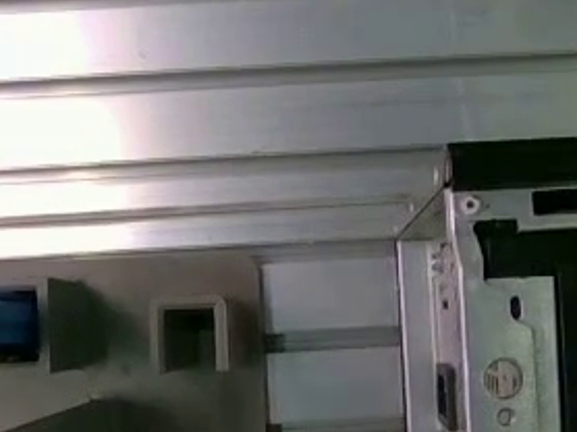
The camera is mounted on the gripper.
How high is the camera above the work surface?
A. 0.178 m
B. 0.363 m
B.
